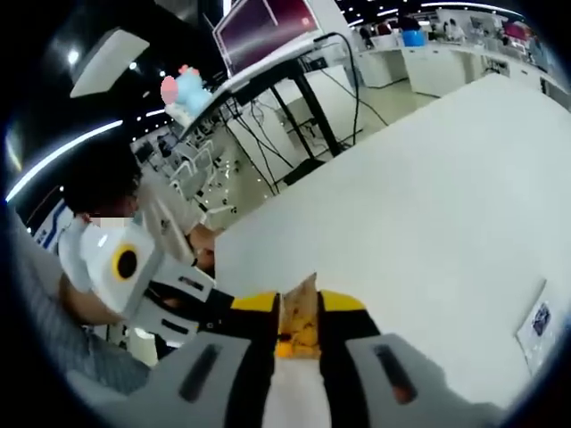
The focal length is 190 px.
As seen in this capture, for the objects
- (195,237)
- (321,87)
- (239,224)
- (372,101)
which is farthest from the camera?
(372,101)

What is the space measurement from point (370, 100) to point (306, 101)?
8.375 ft

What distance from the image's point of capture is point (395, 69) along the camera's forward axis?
231.8 centimetres

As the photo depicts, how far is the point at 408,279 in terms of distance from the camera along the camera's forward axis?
122 mm

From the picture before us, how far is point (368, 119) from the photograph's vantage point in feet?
6.347

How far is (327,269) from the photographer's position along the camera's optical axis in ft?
0.545

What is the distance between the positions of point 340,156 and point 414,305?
0.237m

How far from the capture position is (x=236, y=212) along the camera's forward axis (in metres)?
1.893

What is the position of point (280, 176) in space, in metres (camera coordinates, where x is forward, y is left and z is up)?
(1.803, 0.141, 0.329)

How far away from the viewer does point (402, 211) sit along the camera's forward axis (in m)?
0.166

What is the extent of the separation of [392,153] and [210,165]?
2657mm

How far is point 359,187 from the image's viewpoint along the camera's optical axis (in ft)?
0.715

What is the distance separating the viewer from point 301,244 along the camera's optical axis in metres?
0.202

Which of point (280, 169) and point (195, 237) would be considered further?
point (280, 169)

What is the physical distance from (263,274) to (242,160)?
298.9 centimetres

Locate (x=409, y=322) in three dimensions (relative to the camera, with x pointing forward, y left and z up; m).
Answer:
(0.099, -0.083, -0.082)

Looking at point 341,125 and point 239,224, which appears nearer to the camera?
point 239,224
